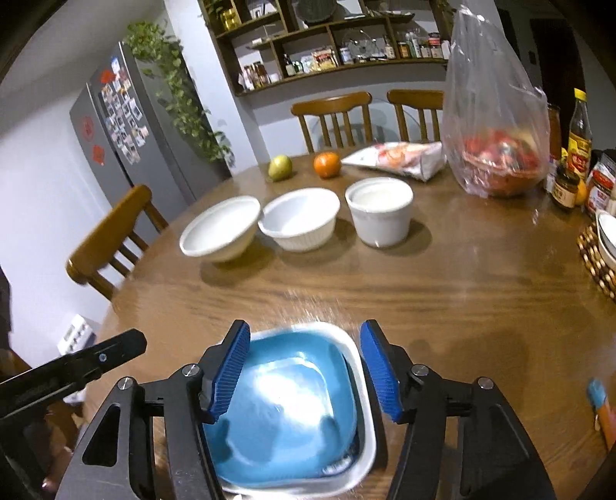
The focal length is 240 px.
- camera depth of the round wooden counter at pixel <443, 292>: 8.8 inches
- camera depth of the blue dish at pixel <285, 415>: 6.7 inches
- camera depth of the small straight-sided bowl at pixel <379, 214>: 10.0 inches
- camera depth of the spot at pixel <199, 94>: 43.7 inches
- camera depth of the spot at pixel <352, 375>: 6.7 inches
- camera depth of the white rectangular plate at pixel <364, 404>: 5.9 inches
